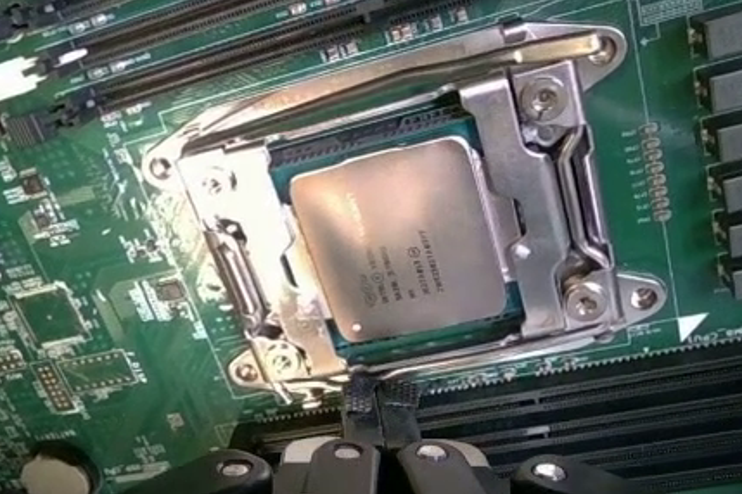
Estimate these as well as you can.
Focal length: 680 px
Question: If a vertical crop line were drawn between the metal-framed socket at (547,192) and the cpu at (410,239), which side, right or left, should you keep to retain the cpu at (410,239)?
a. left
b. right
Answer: a

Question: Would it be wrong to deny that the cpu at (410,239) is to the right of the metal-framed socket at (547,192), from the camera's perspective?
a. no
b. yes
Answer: a

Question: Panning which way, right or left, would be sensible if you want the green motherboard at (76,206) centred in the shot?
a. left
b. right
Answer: a

